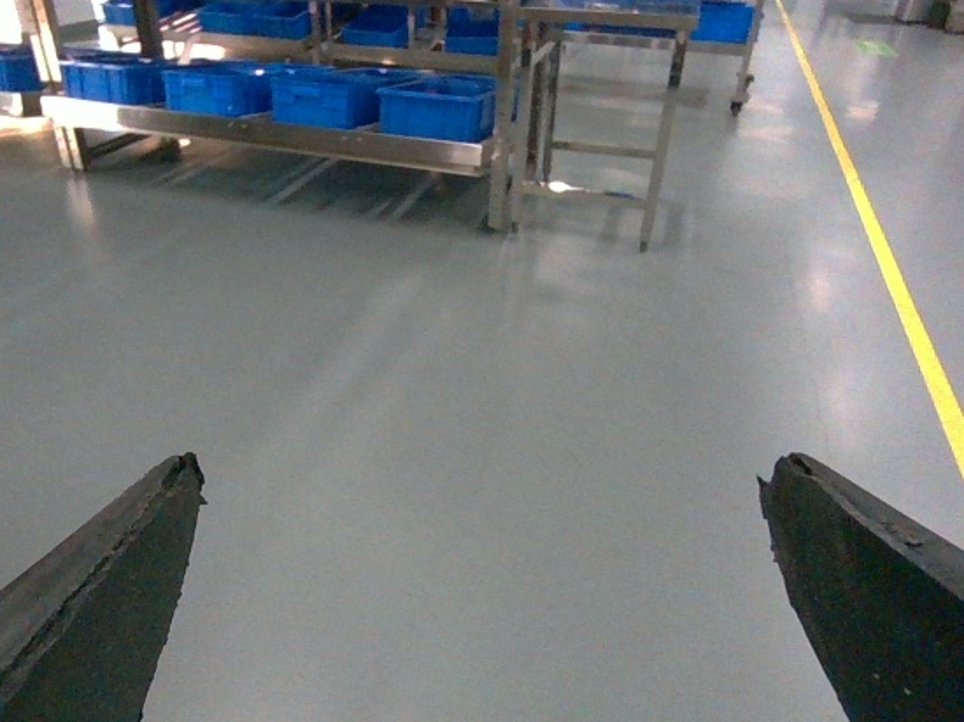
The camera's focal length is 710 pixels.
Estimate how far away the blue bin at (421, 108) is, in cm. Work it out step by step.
Actual size: about 39.5 cm
Endpoints: (381, 108), (495, 108)
Size in the image = 495 - 381 = 114 px
Distance from the camera = focal length * actual size / size in the image = 710 * 39.5 / 114 = 246.0 cm
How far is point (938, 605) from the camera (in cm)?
7.1
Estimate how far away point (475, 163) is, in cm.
235.9
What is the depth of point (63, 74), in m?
2.826
